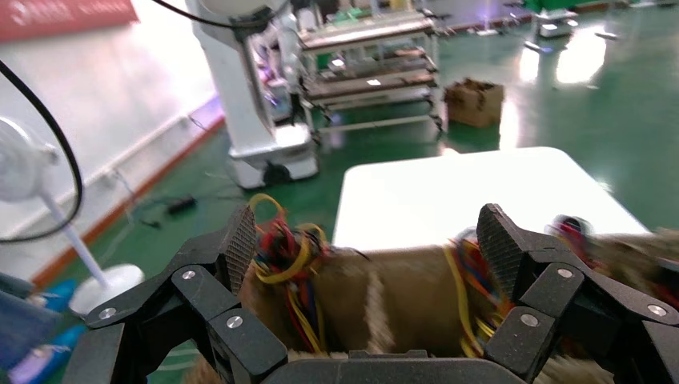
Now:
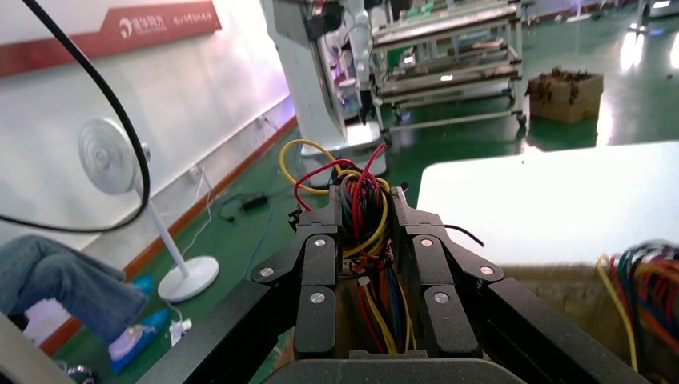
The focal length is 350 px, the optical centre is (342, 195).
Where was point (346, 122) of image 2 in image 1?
[276, 123]
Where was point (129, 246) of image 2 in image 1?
[32, 259]
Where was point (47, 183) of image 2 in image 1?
out of view
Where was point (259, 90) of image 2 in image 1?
[184, 89]
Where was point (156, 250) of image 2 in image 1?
[67, 259]
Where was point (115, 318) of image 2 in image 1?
[18, 341]
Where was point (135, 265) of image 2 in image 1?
[41, 279]
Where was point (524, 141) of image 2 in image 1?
[441, 143]
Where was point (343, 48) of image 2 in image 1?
[272, 48]
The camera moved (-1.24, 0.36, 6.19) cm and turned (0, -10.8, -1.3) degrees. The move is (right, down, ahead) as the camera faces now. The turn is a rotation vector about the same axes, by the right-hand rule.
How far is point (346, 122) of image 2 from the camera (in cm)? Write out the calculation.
Match in image 1: (276, 123)
Lens distortion: small
Without the rotation = (276, 123) rotated by (0, 10.8, 1.3) degrees = (344, 124)
Disparity in x = 344 - 346 = -2 px, too small to triangulate
Estimated depth ≈ 411.0 cm
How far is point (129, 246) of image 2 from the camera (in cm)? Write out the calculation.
Match in image 1: (32, 259)
Lens distortion: small
Without the rotation = (32, 259) rotated by (0, 10.8, 1.3) degrees = (133, 245)
Disparity in x = 133 - 129 = 4 px, too small to triangulate
Estimated depth ≈ 230.5 cm
